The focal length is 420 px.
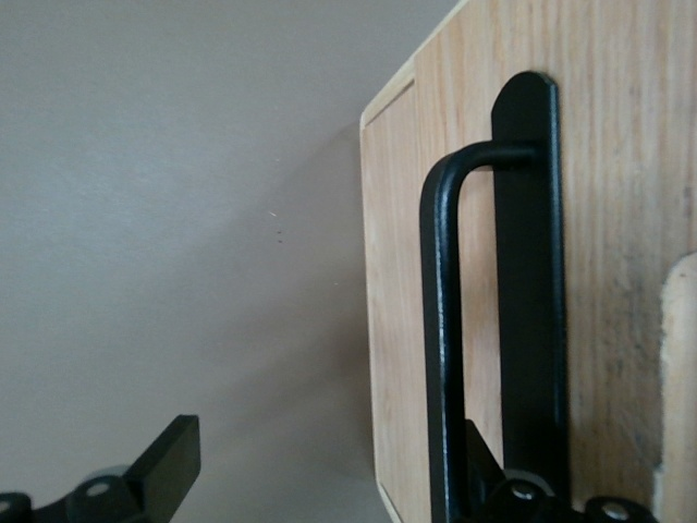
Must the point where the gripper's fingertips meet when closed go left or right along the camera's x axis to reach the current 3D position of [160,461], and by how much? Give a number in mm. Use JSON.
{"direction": "left", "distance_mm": 42}

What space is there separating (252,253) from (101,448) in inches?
7.48

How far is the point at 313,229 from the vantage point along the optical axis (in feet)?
1.164

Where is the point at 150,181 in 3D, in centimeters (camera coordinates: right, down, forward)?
(-15.3, -6.5, 32.0)

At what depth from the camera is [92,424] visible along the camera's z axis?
32.2 centimetres

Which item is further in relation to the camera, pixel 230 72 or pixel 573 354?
pixel 230 72

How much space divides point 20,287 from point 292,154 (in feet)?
0.732

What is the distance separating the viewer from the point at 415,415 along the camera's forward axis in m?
0.257

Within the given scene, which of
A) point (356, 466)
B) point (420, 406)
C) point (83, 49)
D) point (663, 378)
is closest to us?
point (663, 378)

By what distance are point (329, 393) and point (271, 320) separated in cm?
8.3

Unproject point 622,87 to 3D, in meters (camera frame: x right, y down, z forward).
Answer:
(0.064, -0.042, 0.099)

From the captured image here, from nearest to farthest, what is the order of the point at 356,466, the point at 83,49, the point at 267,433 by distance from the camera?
the point at 83,49 → the point at 267,433 → the point at 356,466

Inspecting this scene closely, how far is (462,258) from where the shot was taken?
16.7 centimetres

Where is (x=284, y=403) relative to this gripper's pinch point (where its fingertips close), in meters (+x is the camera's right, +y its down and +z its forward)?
(-0.045, 0.064, 0.195)

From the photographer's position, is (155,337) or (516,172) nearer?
(516,172)

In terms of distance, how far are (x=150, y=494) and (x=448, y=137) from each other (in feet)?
0.541

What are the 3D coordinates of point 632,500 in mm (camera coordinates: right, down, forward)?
(68, 56, 101)

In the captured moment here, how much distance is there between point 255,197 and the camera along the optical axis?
1.117ft

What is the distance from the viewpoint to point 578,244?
0.113m

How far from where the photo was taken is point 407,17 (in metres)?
0.358

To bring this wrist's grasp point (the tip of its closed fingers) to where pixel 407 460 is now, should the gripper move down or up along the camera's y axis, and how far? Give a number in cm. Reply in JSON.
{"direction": "down", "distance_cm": 7.5}

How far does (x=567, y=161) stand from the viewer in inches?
4.54

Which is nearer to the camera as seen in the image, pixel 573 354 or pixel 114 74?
pixel 573 354

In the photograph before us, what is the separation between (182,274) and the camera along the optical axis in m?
0.331

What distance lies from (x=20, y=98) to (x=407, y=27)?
0.300 m

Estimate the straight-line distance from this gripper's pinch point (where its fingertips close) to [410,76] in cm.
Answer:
17.0
